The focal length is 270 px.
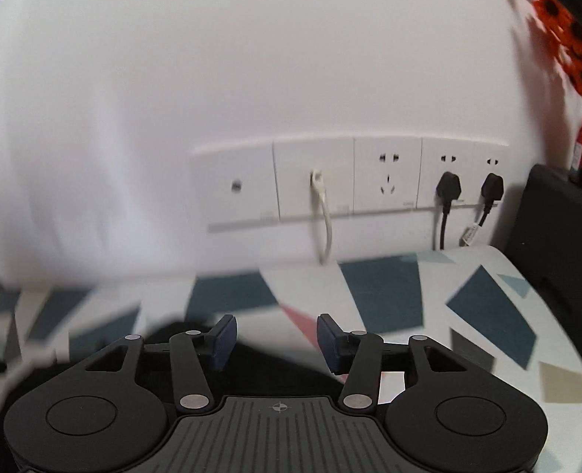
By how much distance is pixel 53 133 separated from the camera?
22.8 centimetres

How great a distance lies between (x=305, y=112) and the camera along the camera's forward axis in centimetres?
26.5

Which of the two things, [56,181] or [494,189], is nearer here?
[56,181]

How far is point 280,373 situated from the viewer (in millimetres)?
214

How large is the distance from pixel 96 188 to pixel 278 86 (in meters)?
0.239

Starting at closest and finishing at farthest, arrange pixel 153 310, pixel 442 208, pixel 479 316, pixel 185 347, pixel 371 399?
1. pixel 371 399
2. pixel 185 347
3. pixel 479 316
4. pixel 153 310
5. pixel 442 208

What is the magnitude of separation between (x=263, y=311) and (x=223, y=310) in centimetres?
4.3

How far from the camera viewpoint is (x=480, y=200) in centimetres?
33.3

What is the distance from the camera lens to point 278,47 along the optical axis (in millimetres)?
227

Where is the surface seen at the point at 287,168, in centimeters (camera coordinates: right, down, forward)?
(-0.4, -7.2, 29.2)

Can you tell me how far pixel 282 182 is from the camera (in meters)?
0.299

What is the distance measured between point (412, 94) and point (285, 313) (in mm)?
274

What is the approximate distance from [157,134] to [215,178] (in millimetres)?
81

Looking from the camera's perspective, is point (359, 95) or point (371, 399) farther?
point (359, 95)

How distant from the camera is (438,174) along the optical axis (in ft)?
1.012

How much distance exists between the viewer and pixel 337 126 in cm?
27.5

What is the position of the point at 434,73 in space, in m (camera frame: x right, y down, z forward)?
(0.164, -0.186, 0.248)
